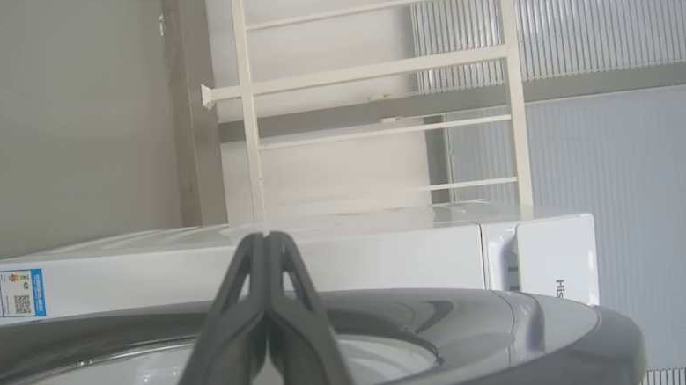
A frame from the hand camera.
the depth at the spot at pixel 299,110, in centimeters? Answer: Its depth is about 124.3 cm.
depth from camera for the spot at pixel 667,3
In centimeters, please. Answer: Roughly 120.3 cm from the viewpoint.
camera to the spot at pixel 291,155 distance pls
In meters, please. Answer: Around 1.253 m.
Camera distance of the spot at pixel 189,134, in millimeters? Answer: About 1114 mm from the camera.
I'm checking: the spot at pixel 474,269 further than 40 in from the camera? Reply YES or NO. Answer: NO
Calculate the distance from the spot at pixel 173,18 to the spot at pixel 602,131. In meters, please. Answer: About 1.197 m, straight-line.
